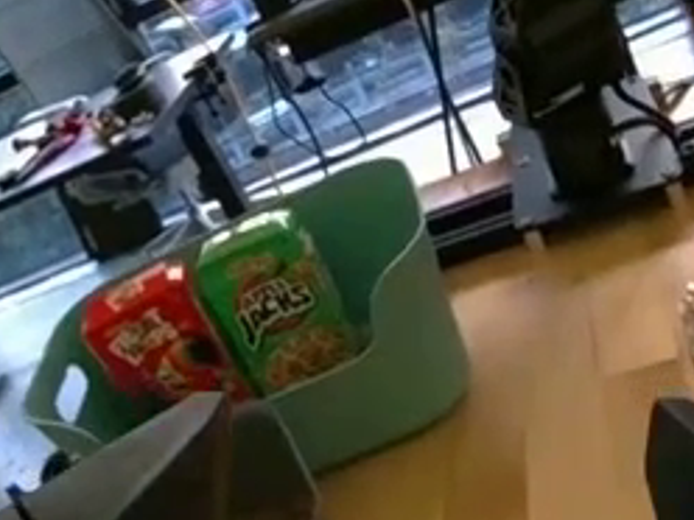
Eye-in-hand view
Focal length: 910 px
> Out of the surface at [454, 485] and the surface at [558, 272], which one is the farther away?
surface at [558, 272]
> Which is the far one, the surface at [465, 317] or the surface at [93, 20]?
surface at [93, 20]
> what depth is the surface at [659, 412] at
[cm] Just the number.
10.3
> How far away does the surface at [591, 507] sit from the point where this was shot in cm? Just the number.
44.8
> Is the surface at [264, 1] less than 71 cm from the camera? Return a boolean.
false
